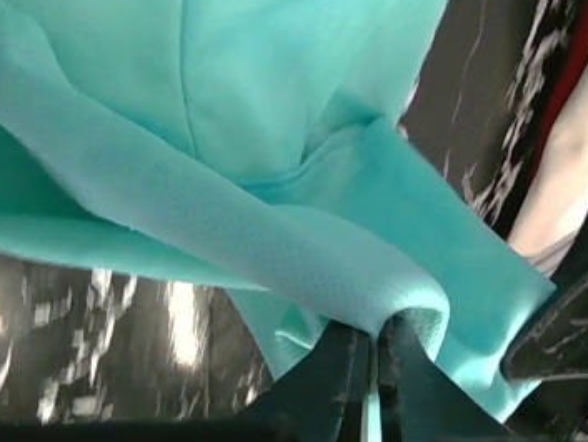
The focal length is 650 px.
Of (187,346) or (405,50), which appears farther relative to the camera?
(187,346)

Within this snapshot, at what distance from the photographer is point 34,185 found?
0.21 m

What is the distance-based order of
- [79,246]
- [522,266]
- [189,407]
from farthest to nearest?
[189,407]
[522,266]
[79,246]

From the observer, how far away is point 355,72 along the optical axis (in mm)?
301

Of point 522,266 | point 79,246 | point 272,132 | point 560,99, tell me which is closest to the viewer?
point 79,246

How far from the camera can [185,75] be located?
248 millimetres

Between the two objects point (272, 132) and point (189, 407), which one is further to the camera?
point (189, 407)

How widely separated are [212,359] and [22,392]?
107 millimetres

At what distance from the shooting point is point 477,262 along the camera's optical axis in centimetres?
25.8

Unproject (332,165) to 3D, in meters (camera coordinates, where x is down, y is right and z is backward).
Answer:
(-0.025, 0.018, -0.297)

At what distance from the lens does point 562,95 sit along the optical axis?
0.45m

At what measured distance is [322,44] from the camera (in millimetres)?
280

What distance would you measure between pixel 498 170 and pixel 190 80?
0.30 m

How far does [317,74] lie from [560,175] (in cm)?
26.5

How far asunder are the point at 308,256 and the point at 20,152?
4.71 inches

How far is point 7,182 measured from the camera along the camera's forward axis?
0.21m

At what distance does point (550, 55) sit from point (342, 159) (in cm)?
22.1

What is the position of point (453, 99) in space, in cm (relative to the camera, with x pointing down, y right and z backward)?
(-7.4, 9.7, -38.6)

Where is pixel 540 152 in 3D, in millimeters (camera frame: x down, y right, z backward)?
(-53, 191, -483)

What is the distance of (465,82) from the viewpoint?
0.38m

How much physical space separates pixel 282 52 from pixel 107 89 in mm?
73

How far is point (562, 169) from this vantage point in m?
0.46

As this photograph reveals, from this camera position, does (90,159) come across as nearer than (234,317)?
Yes
